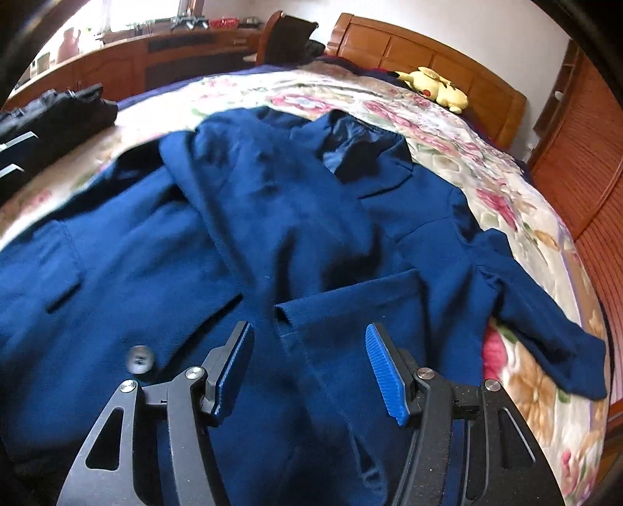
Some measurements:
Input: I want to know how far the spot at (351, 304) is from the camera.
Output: About 14 centimeters
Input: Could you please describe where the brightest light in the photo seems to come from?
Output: The brightest light seems to come from a window at the upper left.
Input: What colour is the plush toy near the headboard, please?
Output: The plush toy is mostly yellow.
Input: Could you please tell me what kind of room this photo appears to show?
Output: It appears to be a bedroom with wooden furniture.
